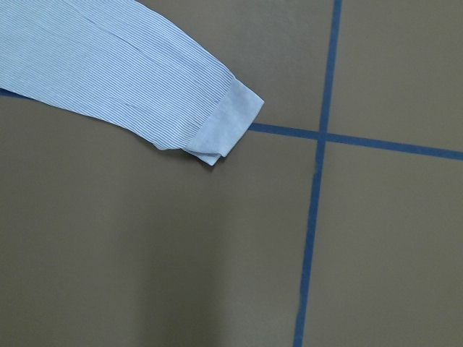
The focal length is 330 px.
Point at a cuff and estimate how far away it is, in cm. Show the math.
Location: (227, 124)
Endpoints: (200, 158), (250, 90)
Span in pixels = √((250 - 200)² + (158 - 90)²) = 84 px
Actual span ≈ 10.2 cm
Distance from the camera = focal length × actual span / span in pixels = 330 × 10.2 / 84 = 40.1 cm
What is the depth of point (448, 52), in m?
0.407
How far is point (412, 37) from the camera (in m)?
0.409
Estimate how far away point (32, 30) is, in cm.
41.6
